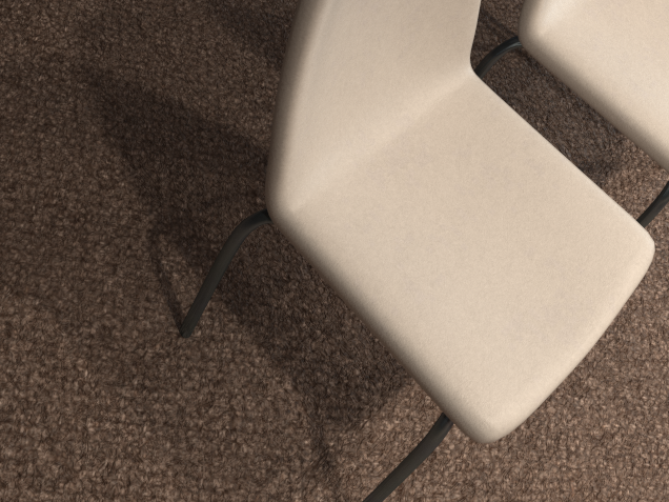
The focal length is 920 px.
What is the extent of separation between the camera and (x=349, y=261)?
1.24 metres

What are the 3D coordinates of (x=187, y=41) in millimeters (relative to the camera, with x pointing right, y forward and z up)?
(-311, 1917, 438)

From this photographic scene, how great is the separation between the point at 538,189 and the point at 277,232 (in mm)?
571

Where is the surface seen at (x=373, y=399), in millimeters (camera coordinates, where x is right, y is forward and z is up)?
(70, 1681, -254)

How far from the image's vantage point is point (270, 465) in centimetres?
159

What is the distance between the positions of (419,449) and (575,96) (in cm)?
116

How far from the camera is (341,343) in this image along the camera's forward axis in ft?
5.61

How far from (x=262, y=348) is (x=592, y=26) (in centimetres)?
82

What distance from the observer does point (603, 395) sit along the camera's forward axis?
181 centimetres

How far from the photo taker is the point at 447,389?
3.95 ft

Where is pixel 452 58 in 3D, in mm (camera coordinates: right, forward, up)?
(184, 1405, 297)

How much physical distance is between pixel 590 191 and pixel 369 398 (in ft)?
1.80

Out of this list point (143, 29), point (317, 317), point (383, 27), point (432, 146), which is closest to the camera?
point (383, 27)

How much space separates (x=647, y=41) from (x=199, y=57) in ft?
2.96

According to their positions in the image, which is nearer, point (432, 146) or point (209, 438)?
point (432, 146)

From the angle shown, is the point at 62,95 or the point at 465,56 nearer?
the point at 465,56

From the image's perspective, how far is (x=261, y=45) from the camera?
1.96 m

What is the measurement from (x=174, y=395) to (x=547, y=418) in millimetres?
676

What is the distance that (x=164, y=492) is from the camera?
5.01ft

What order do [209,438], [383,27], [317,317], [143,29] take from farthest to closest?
[143,29], [317,317], [209,438], [383,27]

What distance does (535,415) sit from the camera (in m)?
1.75

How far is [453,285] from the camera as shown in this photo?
1282 mm

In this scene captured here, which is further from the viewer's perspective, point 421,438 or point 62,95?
point 62,95
